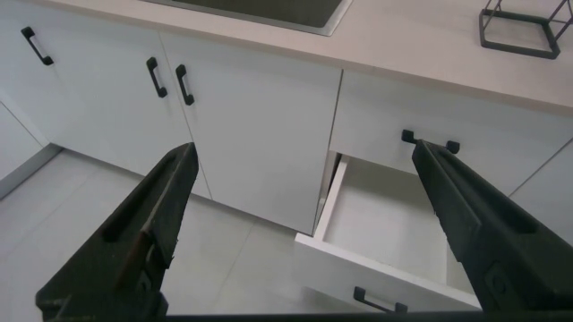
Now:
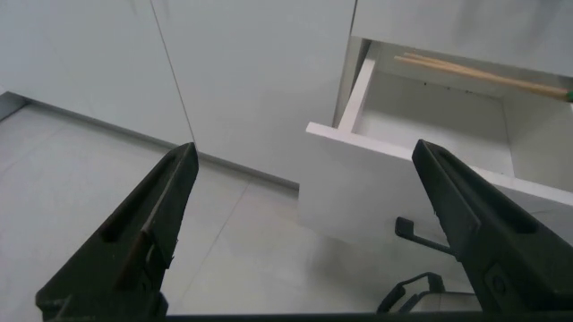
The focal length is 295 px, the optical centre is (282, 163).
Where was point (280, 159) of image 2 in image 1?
[279, 212]
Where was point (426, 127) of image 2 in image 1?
[388, 201]
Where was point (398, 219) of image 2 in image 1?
[356, 288]
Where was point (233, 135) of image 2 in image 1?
[242, 193]
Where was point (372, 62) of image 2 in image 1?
[345, 165]
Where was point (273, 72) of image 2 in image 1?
[274, 161]
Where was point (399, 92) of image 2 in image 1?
[371, 168]
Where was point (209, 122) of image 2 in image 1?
[224, 183]
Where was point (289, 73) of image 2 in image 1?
[286, 164]
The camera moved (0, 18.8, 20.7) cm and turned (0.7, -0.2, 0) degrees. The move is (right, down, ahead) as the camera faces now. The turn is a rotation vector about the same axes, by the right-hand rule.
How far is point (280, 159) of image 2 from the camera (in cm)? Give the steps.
Match in image 1: (279, 212)
Lens distortion: small
Corrected for the turn = (279, 212) rotated by (-0.7, 0.2, 0) degrees = (280, 216)
Parallax in y = 216 - 159 = 57 px
Pixels from centre = 216 - 163 = 53 px
Depth = (focal length * move down - pixels from centre * move ahead) / parallax = (295 * 18.8 - 53 * 20.7) / 57 = (5546 - 1097.1) / 57 = 4448.9 / 57 = 78.1 cm
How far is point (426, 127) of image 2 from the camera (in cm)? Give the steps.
Match in image 1: (388, 201)
Lens distortion: small
Corrected for the turn = (388, 201) rotated by (-0.7, 0.2, 0) degrees = (389, 205)
Parallax in y = 205 - 127 = 78 px
Pixels from centre = 205 - 163 = 42 px
Depth = (focal length * move down - pixels from centre * move ahead) / parallax = (295 * 18.8 - 42 * 20.7) / 78 = (5546 - 869.4) / 78 = 4676.6 / 78 = 60.0 cm
